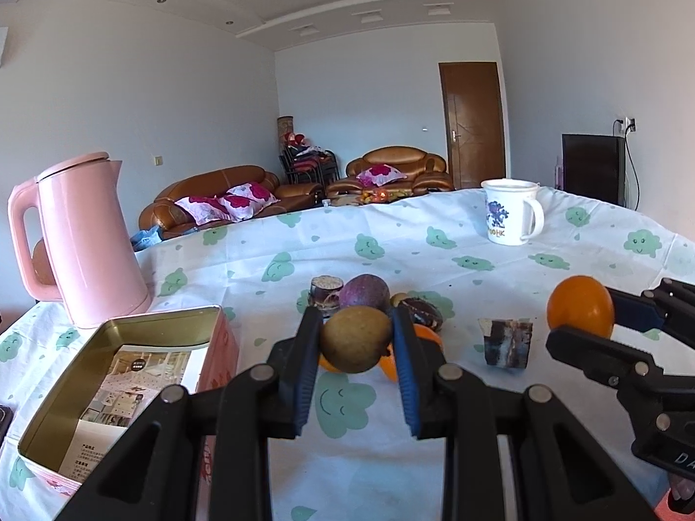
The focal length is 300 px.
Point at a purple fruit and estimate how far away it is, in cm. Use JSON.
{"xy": [363, 292], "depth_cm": 27.1}
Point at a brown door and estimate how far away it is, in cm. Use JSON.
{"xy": [473, 124], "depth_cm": 391.0}
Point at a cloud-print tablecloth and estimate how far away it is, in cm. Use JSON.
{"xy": [463, 247], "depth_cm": 45.2}
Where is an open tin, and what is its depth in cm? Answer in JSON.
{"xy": [120, 376], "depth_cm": 20.4}
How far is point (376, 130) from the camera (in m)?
4.245
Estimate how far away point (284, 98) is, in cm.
443.4
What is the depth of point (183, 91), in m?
2.602
